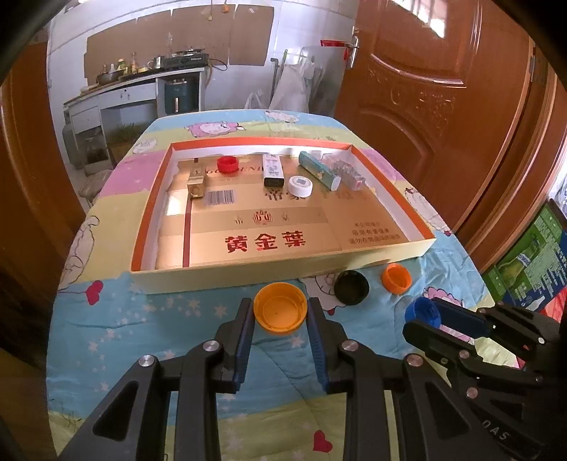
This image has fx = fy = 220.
### is the spot at pixel (245,180) nearer to camera compared to the spot at pixel (235,83)
Yep

### What is the distance between the camera and the spot at pixel (378,139)?
0.723 m

### Give the depth of the spot at pixel (398,238) relative to the camera.
0.242 m

### Which is nearer to the camera, would you say: the spot at pixel (165,349) or the spot at pixel (362,121)?
The spot at pixel (165,349)

### What is the distance between the spot at pixel (235,83) and the spot at pixel (362,121), measured point to point?
1.387 m

### Can you tell how far the spot at pixel (351,373) is from the camera?
0.068 m

